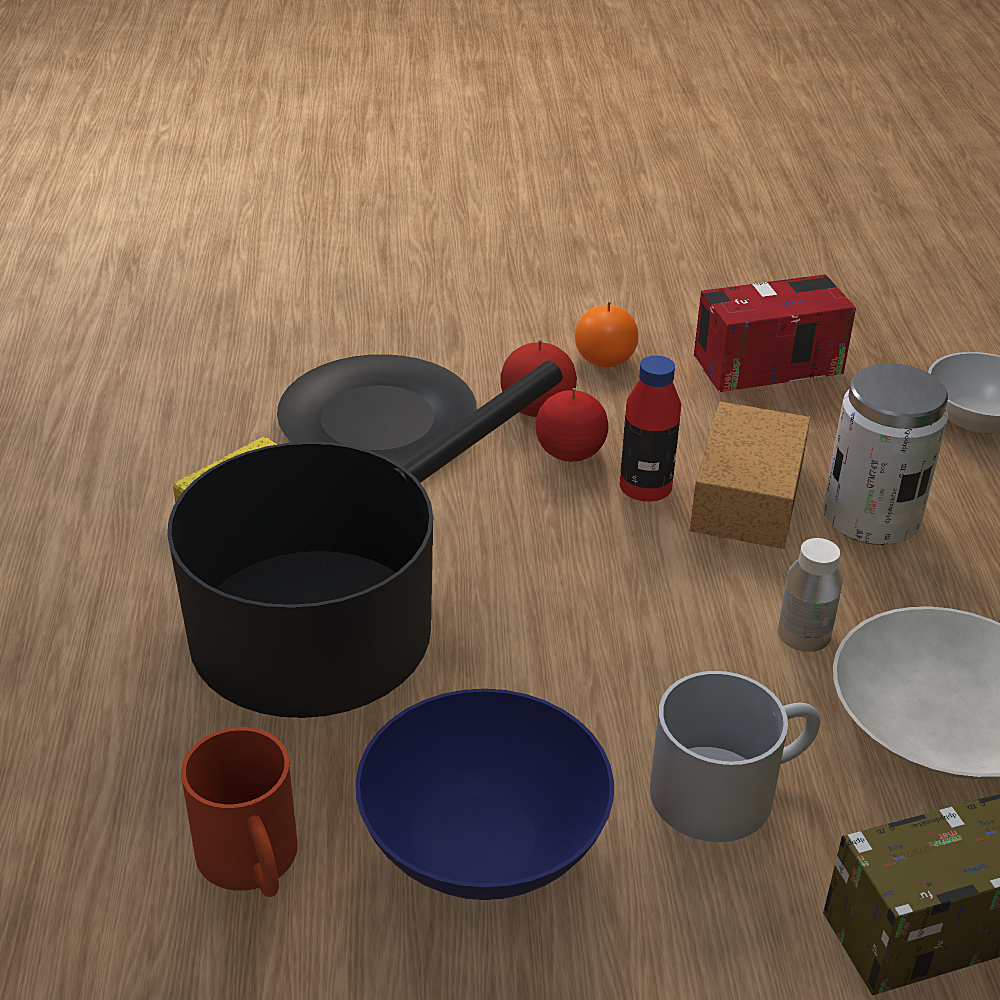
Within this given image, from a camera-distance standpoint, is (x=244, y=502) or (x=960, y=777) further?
(x=244, y=502)

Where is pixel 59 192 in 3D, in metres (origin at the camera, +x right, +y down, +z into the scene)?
(-0.532, -0.372, 1.797)

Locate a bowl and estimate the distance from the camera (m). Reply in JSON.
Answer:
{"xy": [484, 792], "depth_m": 1.063}

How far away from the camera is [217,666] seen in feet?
3.665

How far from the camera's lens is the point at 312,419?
1.418m

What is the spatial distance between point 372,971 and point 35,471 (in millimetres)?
626

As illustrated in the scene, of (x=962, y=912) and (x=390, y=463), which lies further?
(x=390, y=463)

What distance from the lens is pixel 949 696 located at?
1147mm

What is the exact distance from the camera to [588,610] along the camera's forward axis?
122.3 cm

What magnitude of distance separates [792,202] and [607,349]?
468 millimetres

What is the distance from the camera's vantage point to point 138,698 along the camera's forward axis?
1.136 m

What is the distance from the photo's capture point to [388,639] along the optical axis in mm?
1109

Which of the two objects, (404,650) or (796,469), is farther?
(796,469)

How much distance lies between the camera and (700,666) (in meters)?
1.174

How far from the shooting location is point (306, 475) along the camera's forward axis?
122.3cm

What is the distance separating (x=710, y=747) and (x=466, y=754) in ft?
0.599

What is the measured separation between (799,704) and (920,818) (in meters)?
0.125

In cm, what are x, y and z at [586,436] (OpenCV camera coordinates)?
(7.8, -5.8, 134.7)
